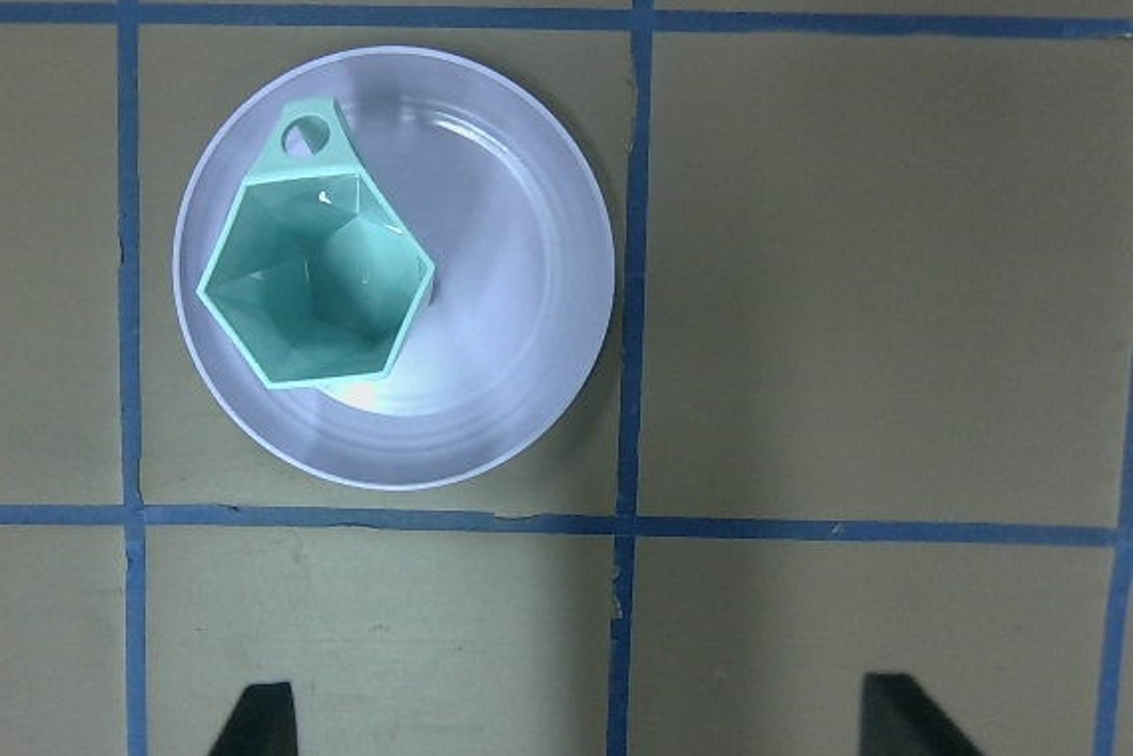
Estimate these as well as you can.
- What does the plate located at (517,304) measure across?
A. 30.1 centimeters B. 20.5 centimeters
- B.
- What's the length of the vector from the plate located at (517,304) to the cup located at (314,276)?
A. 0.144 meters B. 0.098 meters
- B.
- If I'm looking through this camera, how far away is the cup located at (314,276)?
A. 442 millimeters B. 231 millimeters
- A.
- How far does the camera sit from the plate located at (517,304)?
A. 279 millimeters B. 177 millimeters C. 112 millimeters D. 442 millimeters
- D.
